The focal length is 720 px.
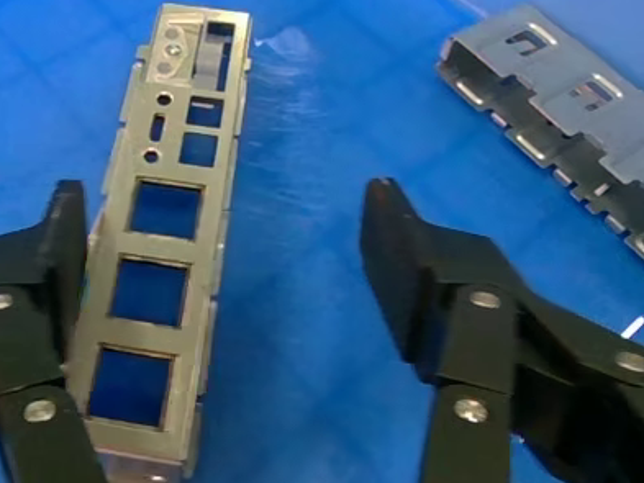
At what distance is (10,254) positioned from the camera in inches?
4.93

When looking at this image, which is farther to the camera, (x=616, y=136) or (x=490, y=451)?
(x=616, y=136)

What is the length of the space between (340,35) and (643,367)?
14.7 centimetres

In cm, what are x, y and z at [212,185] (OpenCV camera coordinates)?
(-2.6, -1.3, 16.5)

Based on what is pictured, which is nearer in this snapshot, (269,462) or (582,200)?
(269,462)

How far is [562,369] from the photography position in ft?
0.395

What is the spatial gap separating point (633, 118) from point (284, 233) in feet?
0.321

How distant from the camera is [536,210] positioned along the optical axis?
0.207 m

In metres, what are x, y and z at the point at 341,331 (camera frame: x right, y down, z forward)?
(0.004, 0.022, 0.181)

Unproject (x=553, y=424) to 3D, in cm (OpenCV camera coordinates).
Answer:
(3.5, 2.9, 12.3)

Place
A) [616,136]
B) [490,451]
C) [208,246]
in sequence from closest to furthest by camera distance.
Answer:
[490,451] < [208,246] < [616,136]

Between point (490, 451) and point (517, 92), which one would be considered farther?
point (517, 92)

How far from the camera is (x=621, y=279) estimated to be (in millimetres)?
201

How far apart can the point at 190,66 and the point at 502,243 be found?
95mm

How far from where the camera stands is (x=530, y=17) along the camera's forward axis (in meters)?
0.222

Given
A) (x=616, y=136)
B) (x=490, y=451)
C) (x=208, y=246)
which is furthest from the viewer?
(x=616, y=136)

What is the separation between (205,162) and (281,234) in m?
0.030

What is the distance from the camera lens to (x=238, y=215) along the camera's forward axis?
0.191 meters

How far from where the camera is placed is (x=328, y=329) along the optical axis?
0.180m

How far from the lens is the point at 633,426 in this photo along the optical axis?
0.108 m

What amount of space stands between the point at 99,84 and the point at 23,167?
3.6cm

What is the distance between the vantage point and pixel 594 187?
0.677 ft

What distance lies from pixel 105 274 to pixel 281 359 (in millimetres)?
48
